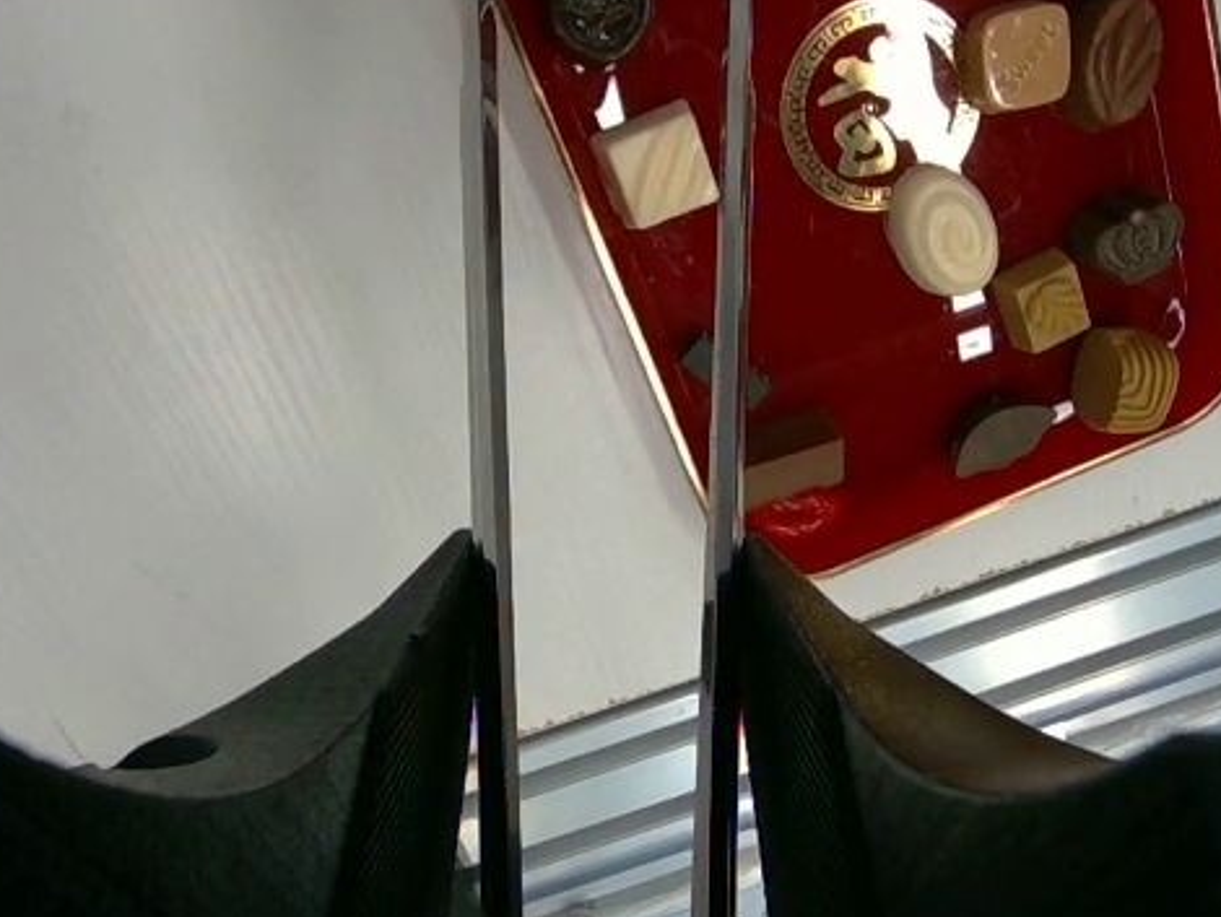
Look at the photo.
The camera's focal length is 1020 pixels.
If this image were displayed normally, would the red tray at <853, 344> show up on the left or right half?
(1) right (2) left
(1)

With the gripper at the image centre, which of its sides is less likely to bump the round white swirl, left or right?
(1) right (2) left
(2)

